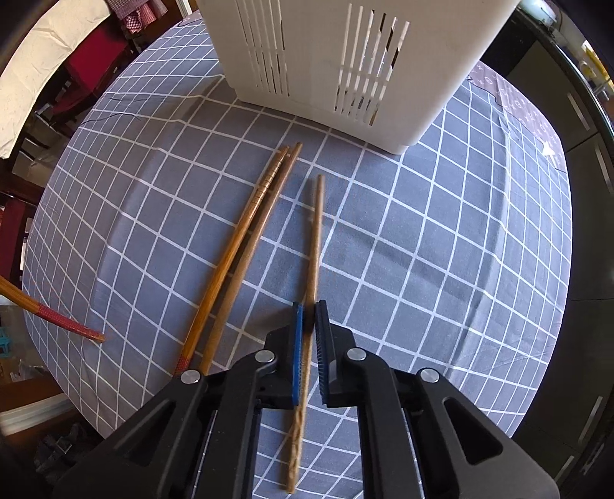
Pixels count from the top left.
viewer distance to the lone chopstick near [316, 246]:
0.133 meters
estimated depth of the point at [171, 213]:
0.138 meters
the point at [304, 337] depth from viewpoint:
0.125 meters
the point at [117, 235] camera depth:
0.137 meters
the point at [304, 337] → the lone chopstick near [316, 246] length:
0.051 meters
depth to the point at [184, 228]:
0.137 meters
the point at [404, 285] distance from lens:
0.131 meters
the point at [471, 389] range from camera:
0.120 meters
